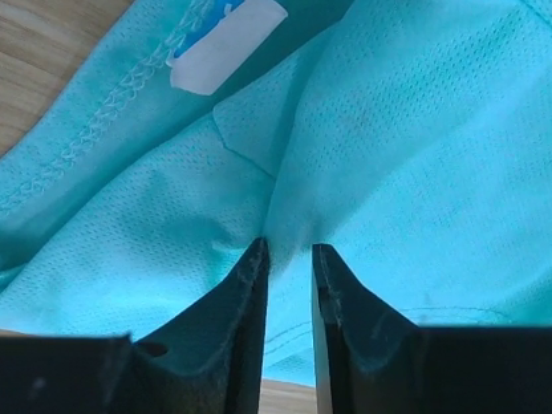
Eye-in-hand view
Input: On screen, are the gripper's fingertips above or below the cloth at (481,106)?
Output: The gripper's fingertips appear below the cloth at (481,106) in the camera image.
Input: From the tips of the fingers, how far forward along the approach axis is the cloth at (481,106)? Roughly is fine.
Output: That'd be 15 mm.
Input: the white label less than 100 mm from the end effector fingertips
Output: Yep.
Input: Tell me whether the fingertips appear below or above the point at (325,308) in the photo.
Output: The fingertips appear above the point at (325,308) in the photo.
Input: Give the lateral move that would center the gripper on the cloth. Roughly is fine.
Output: My estimate is 47 mm right.
